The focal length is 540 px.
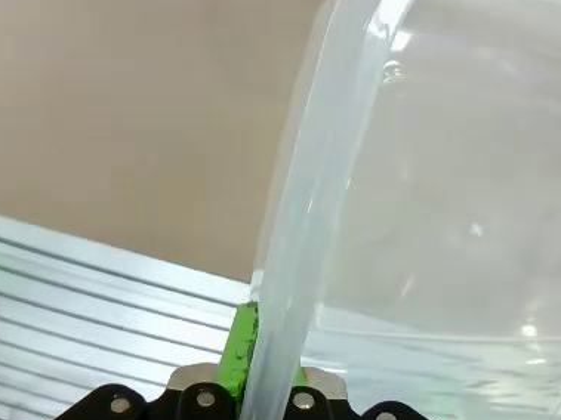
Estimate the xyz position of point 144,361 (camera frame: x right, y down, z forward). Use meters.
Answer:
(-0.144, 0.163, 0.548)

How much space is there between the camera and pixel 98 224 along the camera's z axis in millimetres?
336

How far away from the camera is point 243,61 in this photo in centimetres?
31.4

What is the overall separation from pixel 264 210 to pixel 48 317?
0.974 feet

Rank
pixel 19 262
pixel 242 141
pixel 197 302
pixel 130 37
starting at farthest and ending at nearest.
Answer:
1. pixel 197 302
2. pixel 19 262
3. pixel 242 141
4. pixel 130 37

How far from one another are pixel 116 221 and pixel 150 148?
0.05m

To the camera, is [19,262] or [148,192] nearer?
[148,192]

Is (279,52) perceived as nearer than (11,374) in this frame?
Yes

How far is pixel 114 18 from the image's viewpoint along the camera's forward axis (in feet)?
0.95

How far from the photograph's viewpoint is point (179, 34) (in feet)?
0.99

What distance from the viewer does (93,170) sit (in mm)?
322

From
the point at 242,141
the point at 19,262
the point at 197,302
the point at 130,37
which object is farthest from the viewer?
the point at 197,302

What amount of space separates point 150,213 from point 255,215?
6.8 cm

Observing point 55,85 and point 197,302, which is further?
point 197,302

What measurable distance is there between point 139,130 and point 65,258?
0.757 feet

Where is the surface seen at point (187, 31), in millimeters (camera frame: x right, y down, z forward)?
(-54, -105, 301)

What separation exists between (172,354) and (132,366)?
1.83 inches

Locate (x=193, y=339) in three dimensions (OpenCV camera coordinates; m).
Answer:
(-0.090, 0.136, 0.548)

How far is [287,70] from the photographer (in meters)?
0.32

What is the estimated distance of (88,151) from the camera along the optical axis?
1.040 ft

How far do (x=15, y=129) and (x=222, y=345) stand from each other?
1.099ft

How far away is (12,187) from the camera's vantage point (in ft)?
1.03

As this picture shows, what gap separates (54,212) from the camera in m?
0.33
